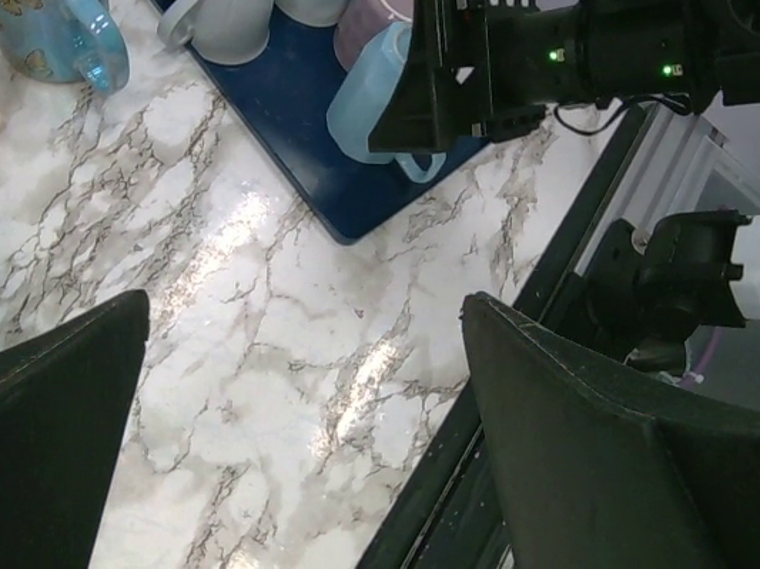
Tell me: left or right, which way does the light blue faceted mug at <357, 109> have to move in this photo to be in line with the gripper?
Left.
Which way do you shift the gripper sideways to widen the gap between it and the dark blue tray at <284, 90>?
Right.
